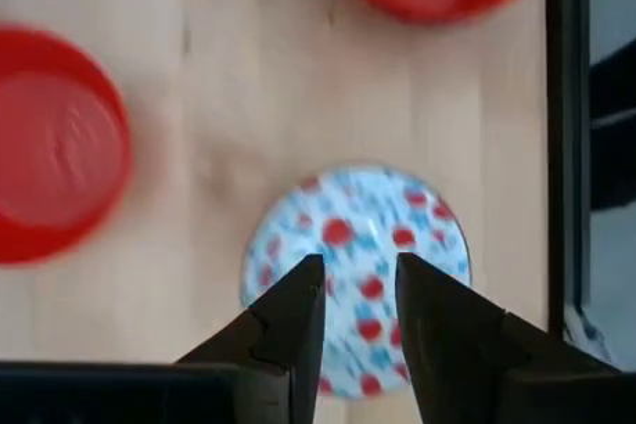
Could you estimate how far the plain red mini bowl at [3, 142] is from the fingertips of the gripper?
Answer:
229 millimetres.
